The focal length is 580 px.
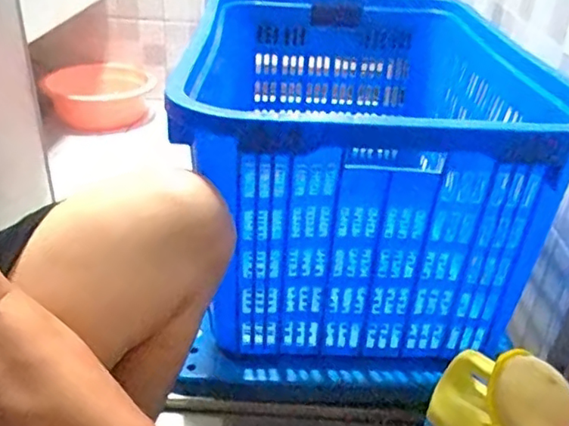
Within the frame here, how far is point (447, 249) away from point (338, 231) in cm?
12.7

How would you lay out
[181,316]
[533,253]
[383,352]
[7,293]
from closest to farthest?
[7,293], [181,316], [533,253], [383,352]

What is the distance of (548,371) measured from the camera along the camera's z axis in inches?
23.66

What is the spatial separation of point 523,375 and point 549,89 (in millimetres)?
339

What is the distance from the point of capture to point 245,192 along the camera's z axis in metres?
0.601

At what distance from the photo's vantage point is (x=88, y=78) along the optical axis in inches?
76.86

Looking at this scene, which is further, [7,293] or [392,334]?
[392,334]

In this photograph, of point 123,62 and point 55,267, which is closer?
point 55,267

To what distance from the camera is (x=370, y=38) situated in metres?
1.144

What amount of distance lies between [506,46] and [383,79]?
13.50 inches

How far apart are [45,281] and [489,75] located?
0.689 metres

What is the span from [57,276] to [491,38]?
0.729m

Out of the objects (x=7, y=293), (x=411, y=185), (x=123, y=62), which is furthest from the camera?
(x=123, y=62)

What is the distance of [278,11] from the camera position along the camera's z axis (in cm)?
112.9

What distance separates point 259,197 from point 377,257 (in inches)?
6.30

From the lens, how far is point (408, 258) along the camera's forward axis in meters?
0.665

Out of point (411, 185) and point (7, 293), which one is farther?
point (411, 185)

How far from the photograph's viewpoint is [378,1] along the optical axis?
3.658ft

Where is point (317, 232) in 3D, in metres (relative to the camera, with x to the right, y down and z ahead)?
(0.037, 0.021, 0.645)

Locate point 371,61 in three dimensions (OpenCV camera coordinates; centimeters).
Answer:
(17.3, -30.3, 115.5)

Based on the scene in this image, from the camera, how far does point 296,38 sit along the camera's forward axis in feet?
3.766

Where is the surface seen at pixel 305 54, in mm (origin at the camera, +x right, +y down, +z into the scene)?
(42, -317, 1157)

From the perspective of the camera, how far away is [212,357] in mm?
733
